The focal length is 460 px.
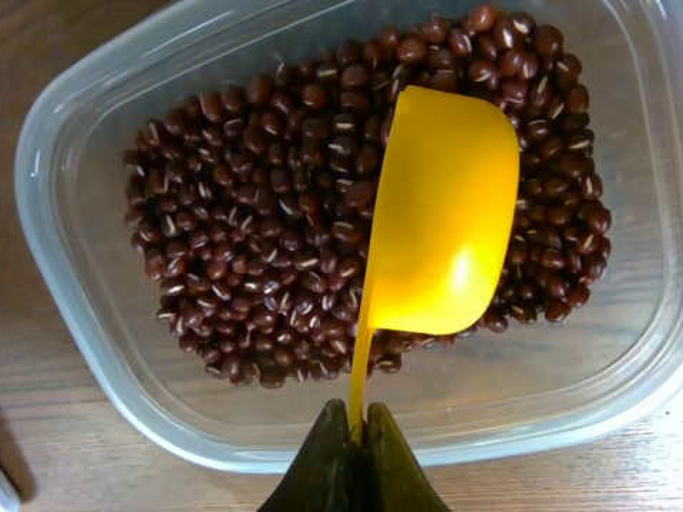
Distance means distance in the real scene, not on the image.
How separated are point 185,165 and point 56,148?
0.032 metres

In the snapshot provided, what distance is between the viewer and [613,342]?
6.53 inches

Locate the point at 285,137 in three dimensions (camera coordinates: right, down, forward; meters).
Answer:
(-0.015, -0.033, 0.129)

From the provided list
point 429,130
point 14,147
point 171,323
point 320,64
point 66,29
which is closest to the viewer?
point 429,130

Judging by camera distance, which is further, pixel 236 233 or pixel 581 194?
pixel 236 233

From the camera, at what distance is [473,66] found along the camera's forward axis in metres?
0.115

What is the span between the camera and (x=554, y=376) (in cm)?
17.7

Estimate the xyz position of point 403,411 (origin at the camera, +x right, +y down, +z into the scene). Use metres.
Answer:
(0.027, 0.068, 0.201)

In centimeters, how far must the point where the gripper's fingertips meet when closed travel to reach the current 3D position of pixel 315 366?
5.7

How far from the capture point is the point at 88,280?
134mm

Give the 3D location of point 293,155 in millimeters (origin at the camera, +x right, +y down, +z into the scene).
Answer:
(-13, -28, 130)

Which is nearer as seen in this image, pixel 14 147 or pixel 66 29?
pixel 66 29

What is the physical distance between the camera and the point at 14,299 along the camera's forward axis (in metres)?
0.246

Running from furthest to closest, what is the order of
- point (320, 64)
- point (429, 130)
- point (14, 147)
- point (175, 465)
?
point (175, 465)
point (14, 147)
point (320, 64)
point (429, 130)

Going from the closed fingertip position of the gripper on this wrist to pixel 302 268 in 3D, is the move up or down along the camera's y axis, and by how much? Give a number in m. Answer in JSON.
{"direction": "up", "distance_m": 0.031}

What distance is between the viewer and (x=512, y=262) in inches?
5.01

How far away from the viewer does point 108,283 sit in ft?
0.733

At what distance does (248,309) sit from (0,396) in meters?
0.219

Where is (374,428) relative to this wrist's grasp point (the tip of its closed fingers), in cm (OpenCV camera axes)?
(0.2, -0.5, -1.6)

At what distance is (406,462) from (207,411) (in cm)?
18.9

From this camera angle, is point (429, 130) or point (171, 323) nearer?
point (429, 130)

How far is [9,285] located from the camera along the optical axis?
0.798 ft

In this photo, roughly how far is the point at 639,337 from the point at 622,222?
0.044 metres

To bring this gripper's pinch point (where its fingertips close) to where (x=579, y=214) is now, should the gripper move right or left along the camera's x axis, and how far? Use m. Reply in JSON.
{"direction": "right", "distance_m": 0.060}

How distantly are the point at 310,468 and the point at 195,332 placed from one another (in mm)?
96

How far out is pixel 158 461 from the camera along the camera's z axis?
0.255 meters

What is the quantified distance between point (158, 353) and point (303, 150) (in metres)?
0.149
